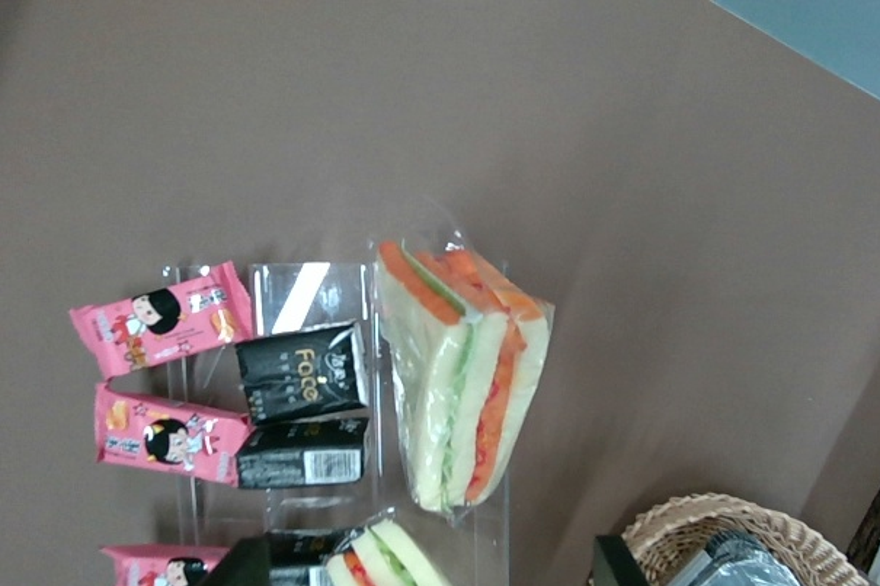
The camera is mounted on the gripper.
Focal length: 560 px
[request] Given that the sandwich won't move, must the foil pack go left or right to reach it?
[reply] left
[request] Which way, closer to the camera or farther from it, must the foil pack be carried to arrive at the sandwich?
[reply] closer
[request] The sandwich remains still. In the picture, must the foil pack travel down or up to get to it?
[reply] up
